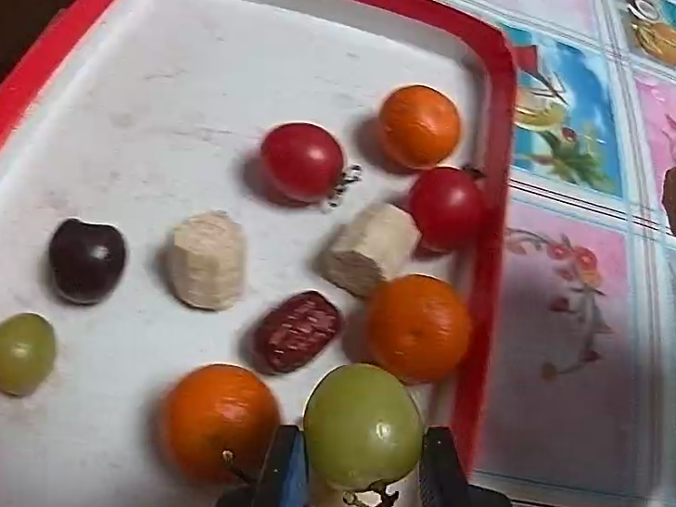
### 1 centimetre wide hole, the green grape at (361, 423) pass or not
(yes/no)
No

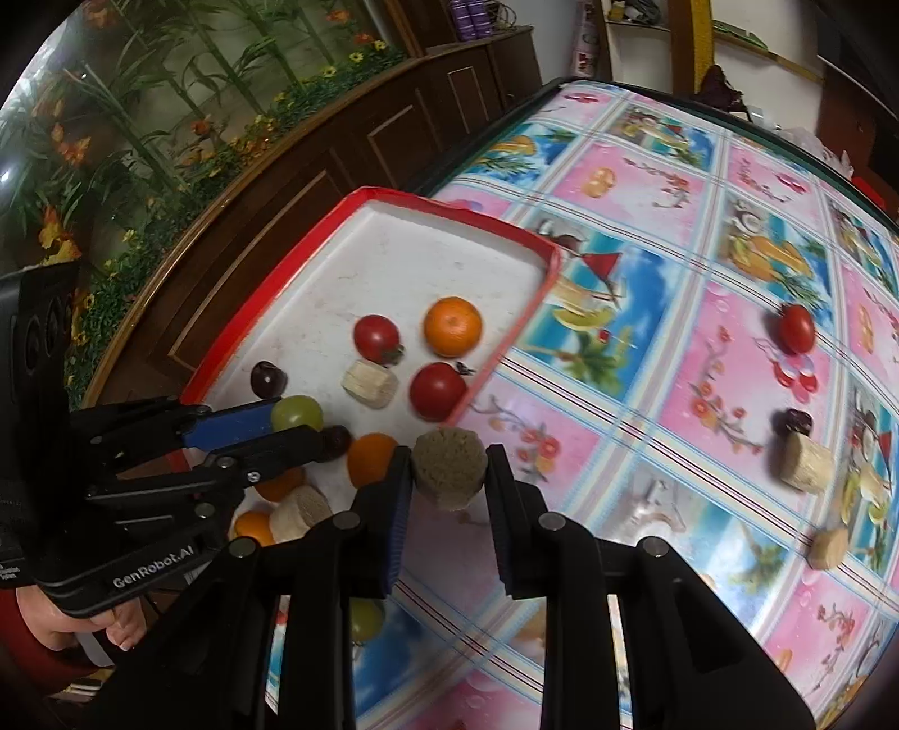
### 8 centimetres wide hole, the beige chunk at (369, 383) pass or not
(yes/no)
Yes

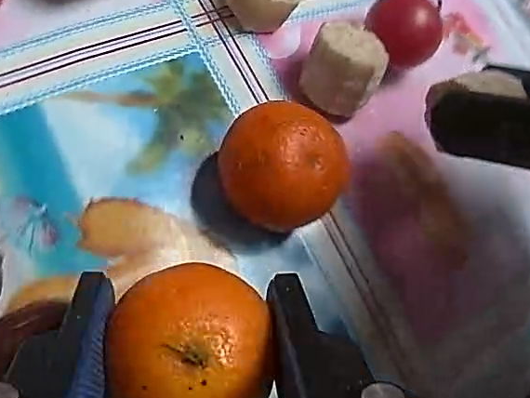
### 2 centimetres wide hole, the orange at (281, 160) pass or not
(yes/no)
No

